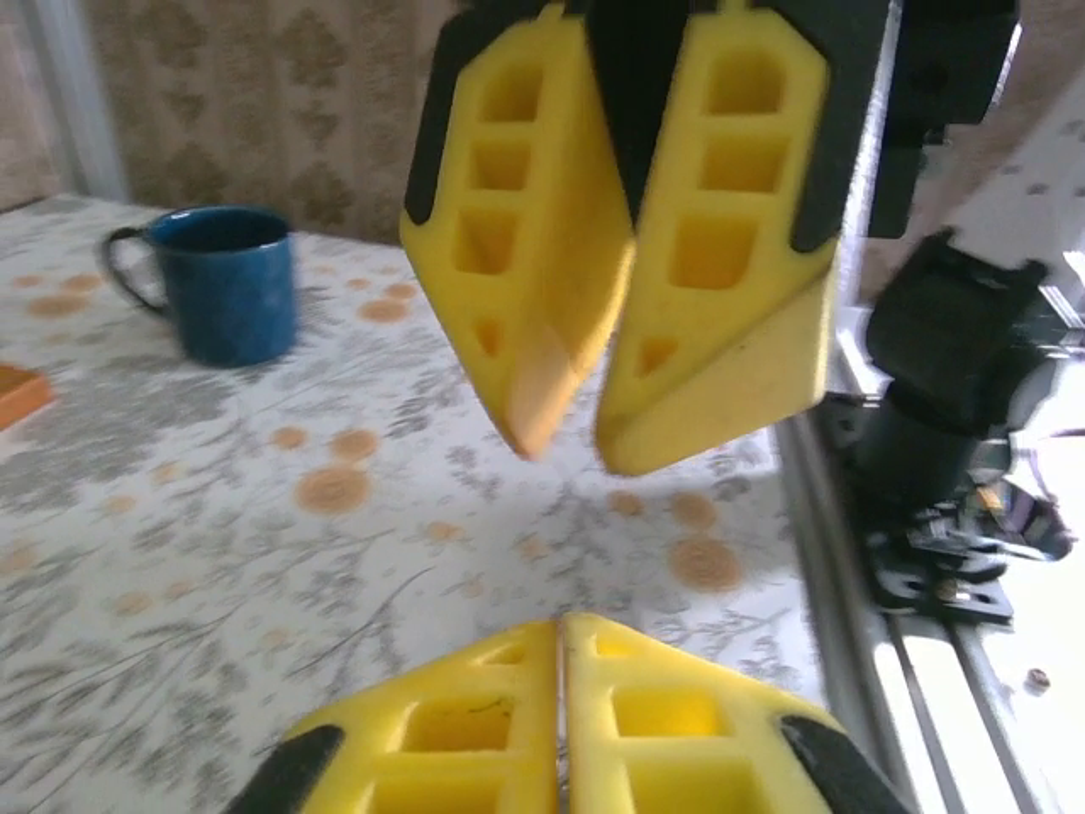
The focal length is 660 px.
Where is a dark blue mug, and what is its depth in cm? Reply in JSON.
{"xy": [224, 258], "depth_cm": 39.4}
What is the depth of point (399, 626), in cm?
29.3
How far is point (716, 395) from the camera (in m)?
0.087
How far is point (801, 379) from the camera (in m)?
0.093
